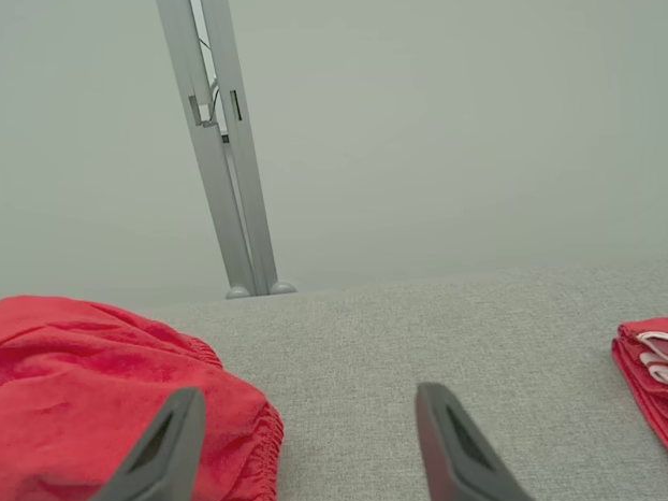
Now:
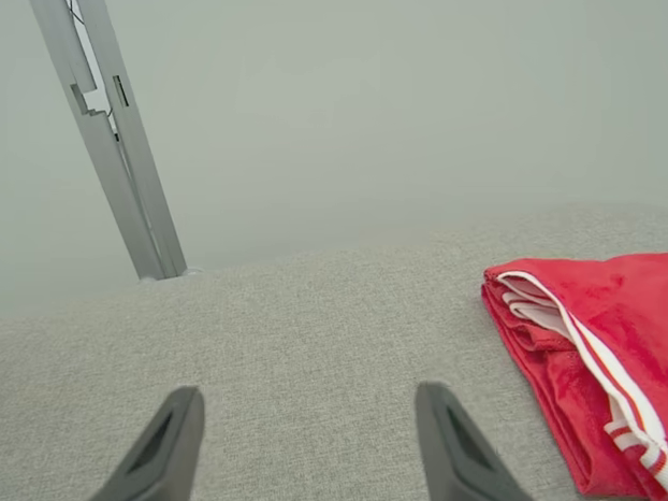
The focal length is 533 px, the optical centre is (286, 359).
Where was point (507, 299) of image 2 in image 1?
[646, 360]
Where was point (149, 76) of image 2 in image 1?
[264, 92]
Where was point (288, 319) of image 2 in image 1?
[400, 355]
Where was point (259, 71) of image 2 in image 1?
[373, 93]
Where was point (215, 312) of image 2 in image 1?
[323, 338]
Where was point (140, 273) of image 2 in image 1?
[231, 285]
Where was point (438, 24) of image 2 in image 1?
[566, 54]
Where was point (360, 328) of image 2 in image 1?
[478, 373]
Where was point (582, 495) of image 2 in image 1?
out of view
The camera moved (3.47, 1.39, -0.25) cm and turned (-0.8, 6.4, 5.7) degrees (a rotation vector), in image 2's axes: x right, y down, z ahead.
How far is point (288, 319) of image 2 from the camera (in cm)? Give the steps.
In image 1: (400, 355)
Lens distortion: small
Corrected for the turn = (400, 355) rotated by (0.8, -6.4, -5.7) degrees = (338, 340)
Shift in x = 338 - 288 = 50 px
Pixels from centre = 338 - 286 = 52 px
Depth = (focal length * move right - pixels from centre * move ahead) / shift = (533 * 3.47 - 52 * (-0.25)) / 50 = (1849.51 - (-13)) / 50 = 1862.51 / 50 = 37.3 cm
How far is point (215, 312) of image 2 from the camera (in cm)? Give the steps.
In image 1: (323, 338)
Lens distortion: small
Corrected for the turn = (323, 338) rotated by (0.8, -6.4, -5.7) degrees = (261, 330)
Shift in x = 261 - 215 = 46 px
Pixels from centre = 261 - 286 = -25 px
Depth = (focal length * move right - pixels from centre * move ahead) / shift = (533 * 3.47 - (-25) * (-0.25)) / 46 = (1849.51 - 6.25) / 46 = 1843.26 / 46 = 40.1 cm
